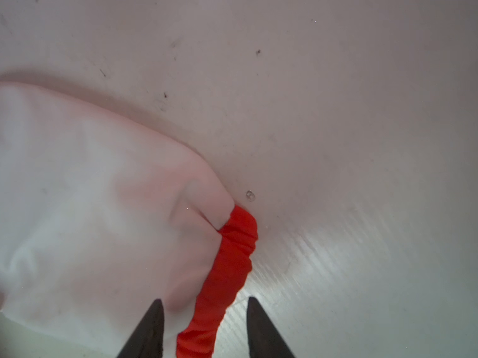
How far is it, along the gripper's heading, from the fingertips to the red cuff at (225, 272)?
Roughly 22 mm.
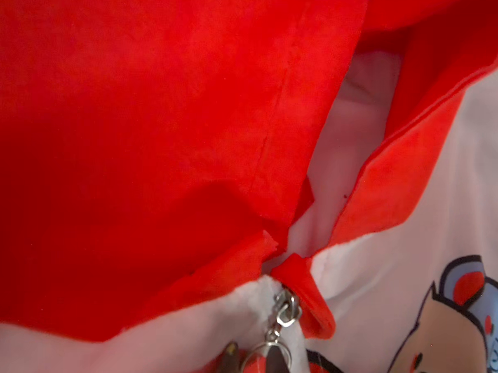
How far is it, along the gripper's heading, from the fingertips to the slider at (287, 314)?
Roughly 16 mm.
